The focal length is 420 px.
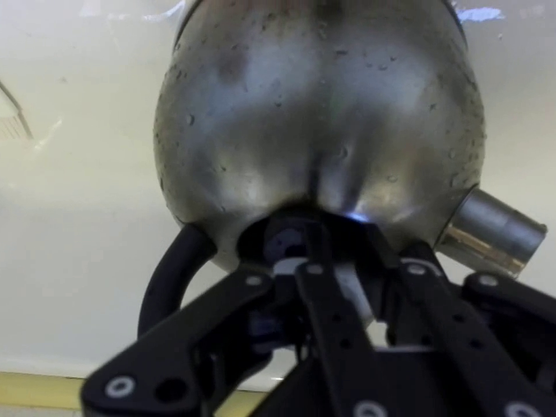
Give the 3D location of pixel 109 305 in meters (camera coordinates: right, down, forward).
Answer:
(-0.142, 0.082, 0.352)

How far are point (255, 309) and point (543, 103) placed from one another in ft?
0.878

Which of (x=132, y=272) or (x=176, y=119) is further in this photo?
(x=132, y=272)

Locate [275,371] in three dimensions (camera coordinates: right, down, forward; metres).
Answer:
(-0.002, 0.123, 0.321)

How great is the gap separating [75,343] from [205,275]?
0.118 meters

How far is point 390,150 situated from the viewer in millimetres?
169

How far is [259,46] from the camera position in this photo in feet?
0.556

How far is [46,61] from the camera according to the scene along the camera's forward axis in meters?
0.282

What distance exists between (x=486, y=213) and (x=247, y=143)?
10.8 cm

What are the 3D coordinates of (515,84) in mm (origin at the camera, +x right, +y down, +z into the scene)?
(151, -79, 277)

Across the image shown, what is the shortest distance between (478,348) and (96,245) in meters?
0.353

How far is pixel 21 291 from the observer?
356 mm

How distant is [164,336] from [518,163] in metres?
0.320

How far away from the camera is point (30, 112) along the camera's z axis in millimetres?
319

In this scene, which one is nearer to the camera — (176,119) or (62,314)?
(176,119)

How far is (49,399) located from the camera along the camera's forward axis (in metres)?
0.345

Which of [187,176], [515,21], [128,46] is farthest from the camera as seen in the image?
[128,46]

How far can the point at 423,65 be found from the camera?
0.558 feet

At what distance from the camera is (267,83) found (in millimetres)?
167

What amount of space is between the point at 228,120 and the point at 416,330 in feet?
0.351

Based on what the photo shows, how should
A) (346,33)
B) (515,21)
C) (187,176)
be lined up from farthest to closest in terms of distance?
(515,21) > (187,176) > (346,33)

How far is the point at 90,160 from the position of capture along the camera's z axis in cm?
35.7

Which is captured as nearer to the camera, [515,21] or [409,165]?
[409,165]
